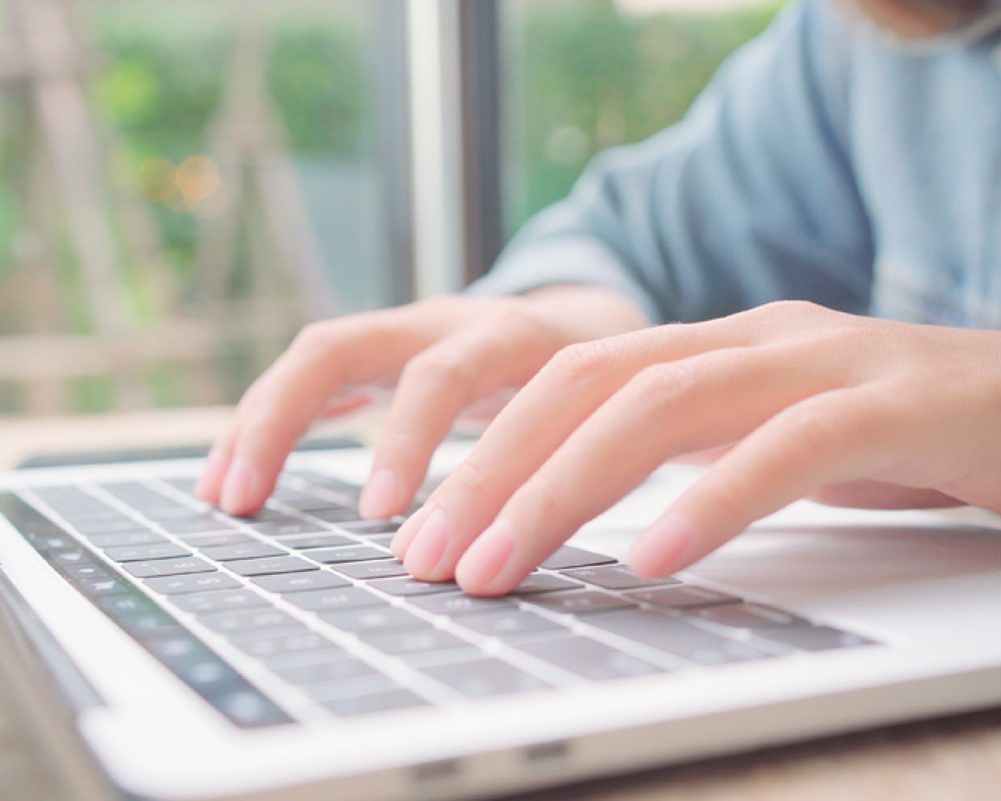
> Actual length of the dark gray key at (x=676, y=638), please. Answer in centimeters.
2.7 centimeters
